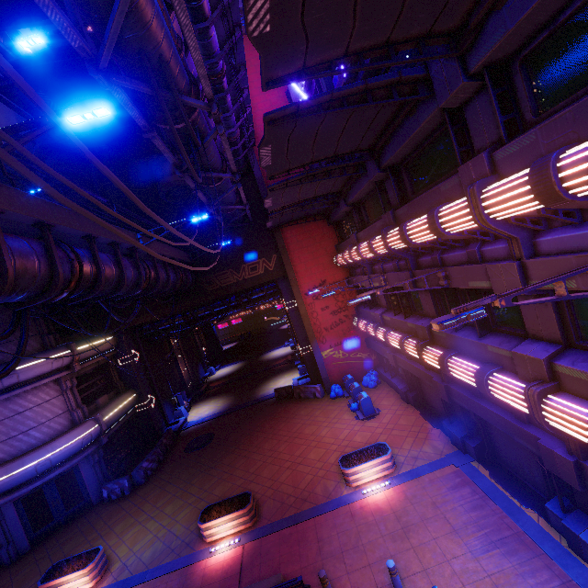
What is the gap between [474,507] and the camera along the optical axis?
952 cm

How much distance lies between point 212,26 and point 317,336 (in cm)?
1726

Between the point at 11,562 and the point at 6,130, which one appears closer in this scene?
the point at 6,130

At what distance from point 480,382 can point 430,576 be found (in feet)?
17.8

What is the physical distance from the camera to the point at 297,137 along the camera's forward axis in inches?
329

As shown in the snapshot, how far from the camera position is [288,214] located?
669 inches

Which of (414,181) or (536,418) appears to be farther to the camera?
(414,181)

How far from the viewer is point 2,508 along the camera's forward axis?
47.6ft

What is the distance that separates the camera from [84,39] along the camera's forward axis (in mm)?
5328

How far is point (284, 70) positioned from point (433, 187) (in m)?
5.66

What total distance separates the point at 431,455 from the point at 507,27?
13.7 metres

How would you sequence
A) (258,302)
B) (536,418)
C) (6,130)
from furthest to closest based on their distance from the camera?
(258,302), (536,418), (6,130)

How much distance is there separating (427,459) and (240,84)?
1890cm

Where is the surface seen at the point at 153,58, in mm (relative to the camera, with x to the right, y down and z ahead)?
(-2932, -4931, 6152)

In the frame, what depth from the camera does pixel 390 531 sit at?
31.7 ft

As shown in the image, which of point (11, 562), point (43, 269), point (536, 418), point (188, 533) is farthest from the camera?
point (11, 562)

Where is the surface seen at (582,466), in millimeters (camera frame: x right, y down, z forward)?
(6429, 3845, 6562)

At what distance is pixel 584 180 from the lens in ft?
13.9

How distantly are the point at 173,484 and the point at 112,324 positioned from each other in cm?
1217

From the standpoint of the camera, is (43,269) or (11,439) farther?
(11,439)

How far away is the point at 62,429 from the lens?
16.5 metres

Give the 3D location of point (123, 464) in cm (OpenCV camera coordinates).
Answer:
(-1154, 1154, 1991)

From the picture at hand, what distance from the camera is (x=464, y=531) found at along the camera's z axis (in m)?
8.89
